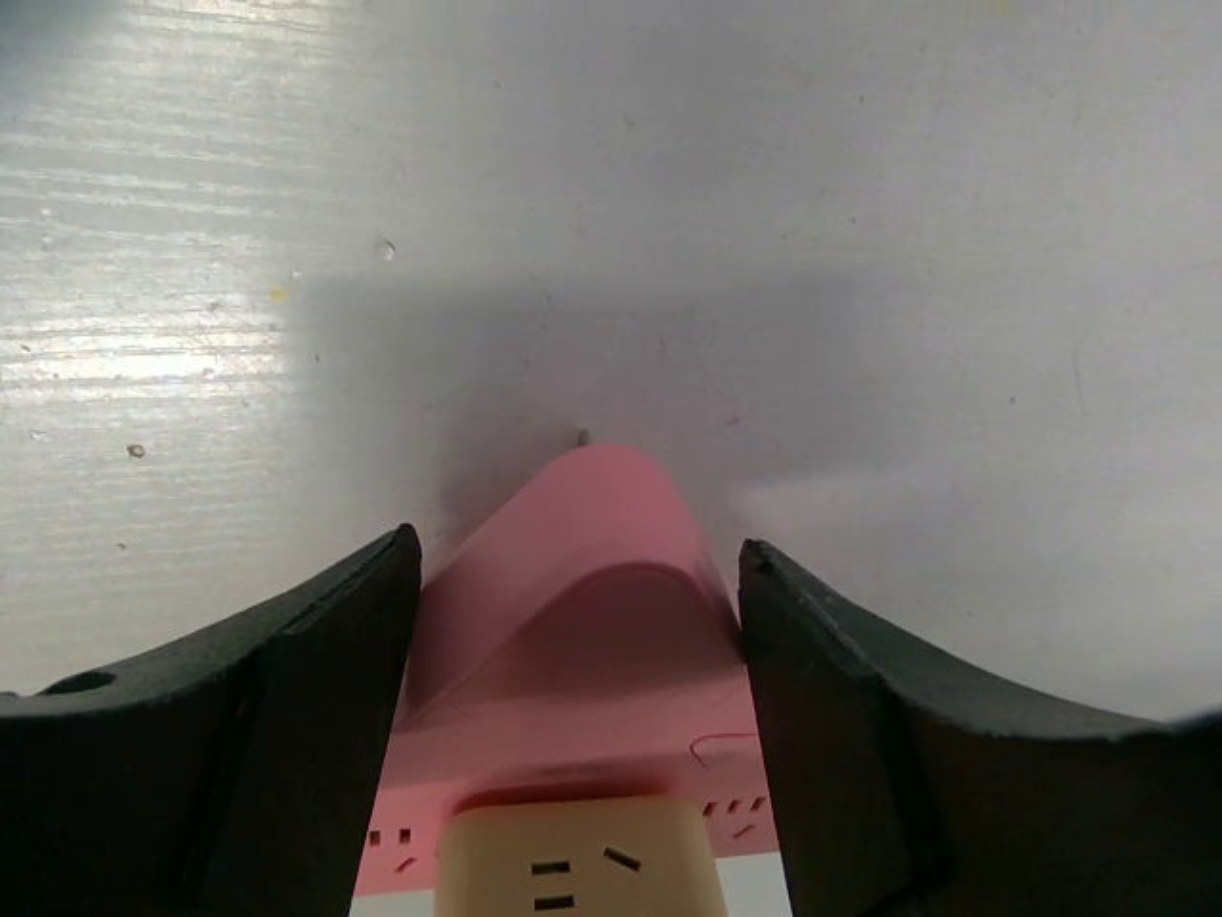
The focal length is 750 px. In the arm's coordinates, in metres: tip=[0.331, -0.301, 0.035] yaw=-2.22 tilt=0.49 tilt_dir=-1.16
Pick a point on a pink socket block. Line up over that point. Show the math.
Pink socket block: at (579, 673)
Where the gripper would land: (578, 552)
Offset right in the image ~ -0.005 m
Offset up in the image ~ -0.012 m
Image right, in the arm's axes = (cos(yaw), sin(yaw)) = (cos(-2.22), sin(-2.22)) = (-0.605, -0.797)
Image up, in the arm's axes = (-sin(yaw), cos(yaw)) = (0.797, -0.605)
Move = offset right * image right + offset up * image up = -0.005 * (-0.605, -0.797) + (-0.012) * (0.797, -0.605) = (-0.007, 0.011) m
Goal = tip + move = (0.331, -0.301) + (-0.007, 0.011) = (0.324, -0.290) m
Distance to move = sqrt((-0.007)**2 + 0.011**2) = 0.013 m
Lined up before moving (within 0.02 m)? 0.013 < 0.02, so yes
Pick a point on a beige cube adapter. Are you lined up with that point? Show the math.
Beige cube adapter: at (596, 858)
Where the gripper would land: (578, 552)
Offset right in the image ~ -0.003 m
Offset up in the image ~ -0.054 m
Image right, in the arm's axes = (cos(yaw), sin(yaw)) = (cos(-2.22), sin(-2.22)) = (-0.605, -0.797)
Image up, in the arm's axes = (-sin(yaw), cos(yaw)) = (0.797, -0.605)
Move = offset right * image right + offset up * image up = -0.003 * (-0.605, -0.797) + (-0.054) * (0.797, -0.605) = (-0.041, 0.035) m
Goal = tip + move = (0.331, -0.301) + (-0.041, 0.035) = (0.290, -0.266) m
Distance to move = sqrt((-0.041)**2 + 0.035**2) = 0.054 m
Lined up (within 0.02 m)? 0.054 >= 0.02, so no
